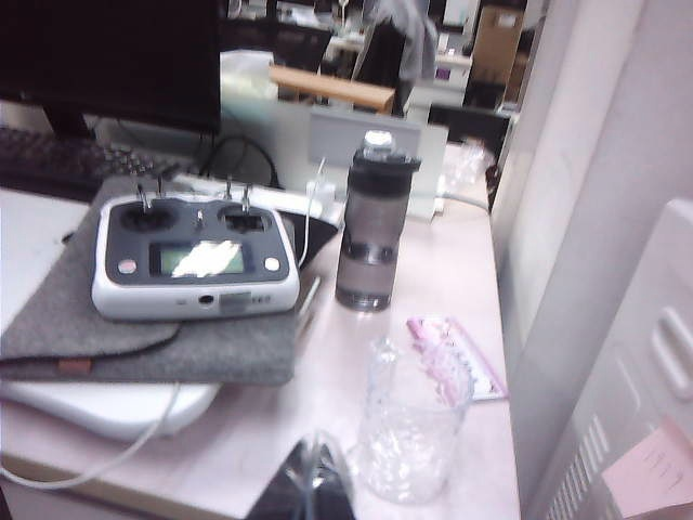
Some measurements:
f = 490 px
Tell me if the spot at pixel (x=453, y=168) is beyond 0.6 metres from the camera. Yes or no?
Yes

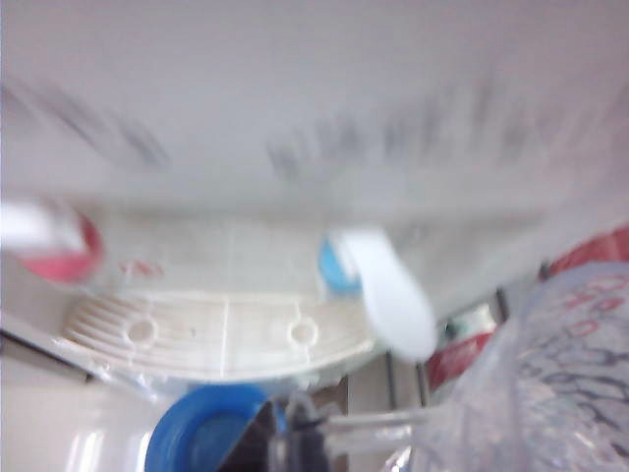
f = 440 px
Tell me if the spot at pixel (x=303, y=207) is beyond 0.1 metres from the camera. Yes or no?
Yes

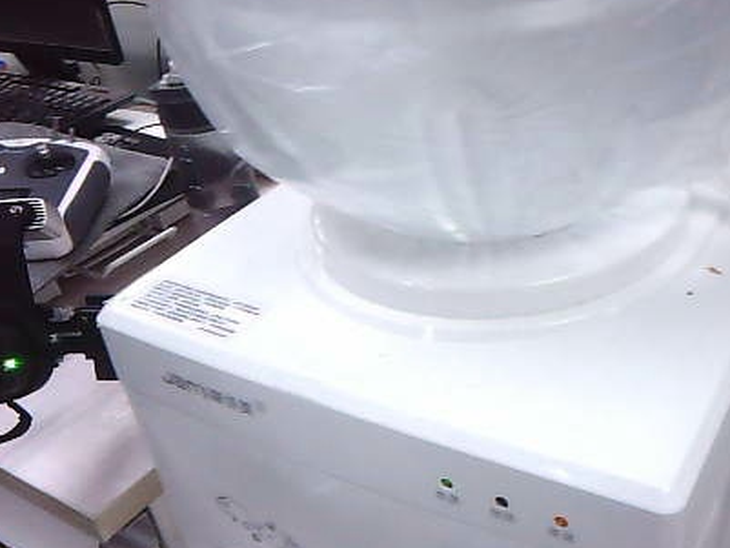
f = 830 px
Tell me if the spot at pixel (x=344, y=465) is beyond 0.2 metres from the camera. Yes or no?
Yes

